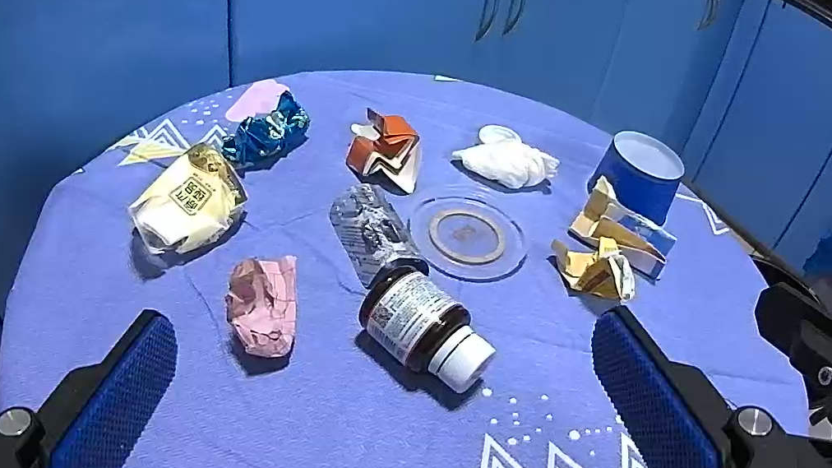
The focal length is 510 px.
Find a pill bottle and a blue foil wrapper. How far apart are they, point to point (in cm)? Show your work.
Pill bottle: at (409, 316), depth ~ 24.4 cm
Blue foil wrapper: at (263, 137), depth ~ 38.0 cm
Offset across the image ~ 14.4 cm
Depth offset = 38.0 - 24.4 = 13.6 cm
Total distance = sqrt(offset across the image**2 + depth offset**2) = sqrt(14.4**2 + 13.6**2) = 19.8 cm
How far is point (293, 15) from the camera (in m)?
0.518
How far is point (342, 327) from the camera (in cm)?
28.1
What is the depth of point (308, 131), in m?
0.438
